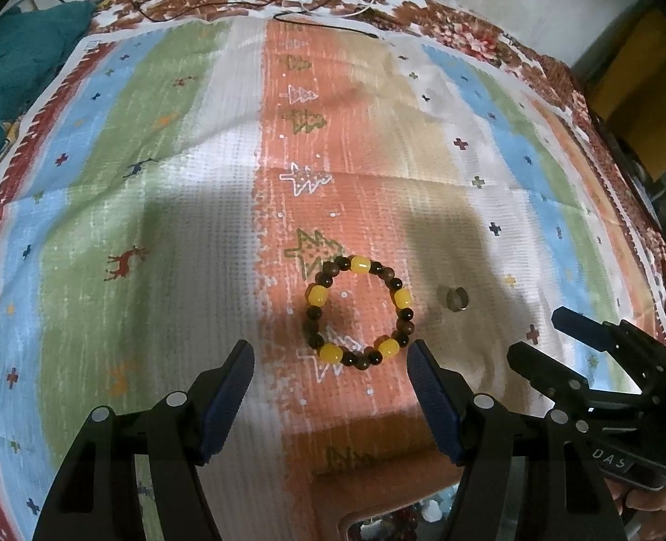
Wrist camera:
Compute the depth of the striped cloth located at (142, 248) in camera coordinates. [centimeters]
17.0
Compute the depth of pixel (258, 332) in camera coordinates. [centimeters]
17.0
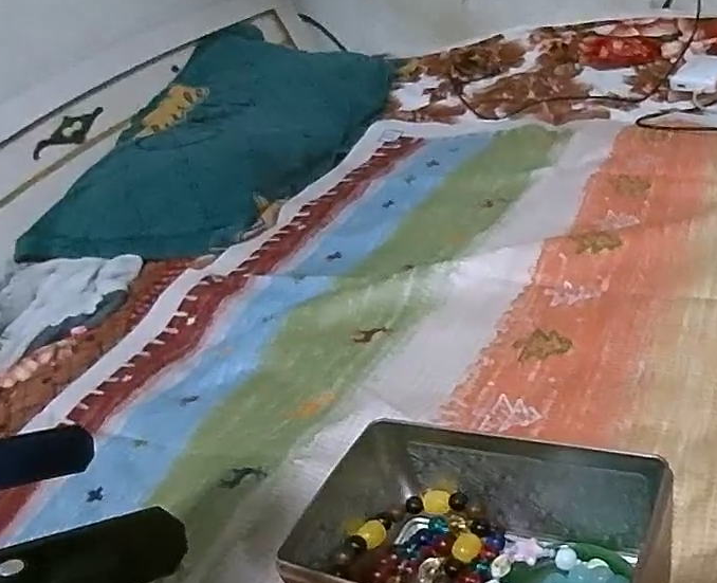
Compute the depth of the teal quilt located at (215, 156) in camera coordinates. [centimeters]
87.9
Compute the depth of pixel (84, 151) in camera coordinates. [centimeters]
101.6
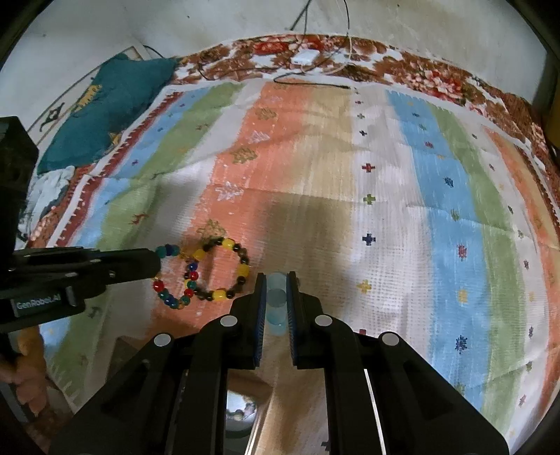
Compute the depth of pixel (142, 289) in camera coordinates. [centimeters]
22.6
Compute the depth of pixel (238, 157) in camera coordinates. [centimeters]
31.7
